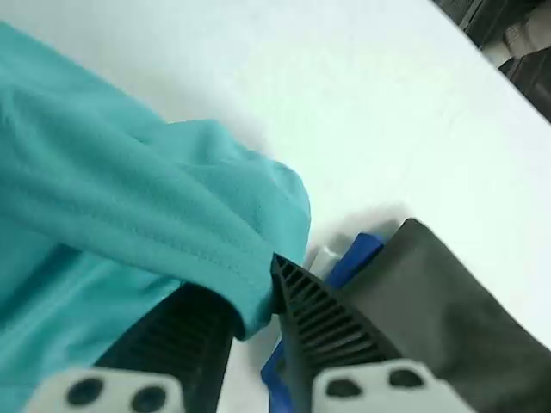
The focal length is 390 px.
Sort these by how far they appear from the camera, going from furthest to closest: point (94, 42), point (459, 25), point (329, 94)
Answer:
point (459, 25) > point (329, 94) > point (94, 42)

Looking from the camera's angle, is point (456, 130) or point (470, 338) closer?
point (470, 338)

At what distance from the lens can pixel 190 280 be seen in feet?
0.377

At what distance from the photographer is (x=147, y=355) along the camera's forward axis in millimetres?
86

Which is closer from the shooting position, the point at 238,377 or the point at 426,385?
the point at 426,385

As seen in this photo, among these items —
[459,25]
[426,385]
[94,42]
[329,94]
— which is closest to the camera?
[426,385]

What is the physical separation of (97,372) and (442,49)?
1.105 ft

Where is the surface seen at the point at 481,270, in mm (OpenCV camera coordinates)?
(165, 53, 324)

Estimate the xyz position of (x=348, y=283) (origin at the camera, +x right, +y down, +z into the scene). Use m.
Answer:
(0.042, 0.050, 0.251)

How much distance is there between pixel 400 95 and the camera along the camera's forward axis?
1.003ft

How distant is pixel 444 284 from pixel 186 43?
0.237m

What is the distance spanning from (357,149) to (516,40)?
3.452ft

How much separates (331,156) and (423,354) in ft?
0.487

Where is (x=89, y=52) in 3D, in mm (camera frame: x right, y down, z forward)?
(-119, -95, 238)

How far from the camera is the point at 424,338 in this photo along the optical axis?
0.258 m

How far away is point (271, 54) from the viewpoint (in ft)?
0.900

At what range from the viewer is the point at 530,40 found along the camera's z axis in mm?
1035

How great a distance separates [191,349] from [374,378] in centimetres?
4.1

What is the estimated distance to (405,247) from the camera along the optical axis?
267 millimetres

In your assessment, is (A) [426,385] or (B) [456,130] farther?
(B) [456,130]

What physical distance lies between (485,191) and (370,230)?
114 mm

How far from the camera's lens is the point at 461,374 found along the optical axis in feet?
0.844

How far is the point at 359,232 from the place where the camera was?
0.952 ft
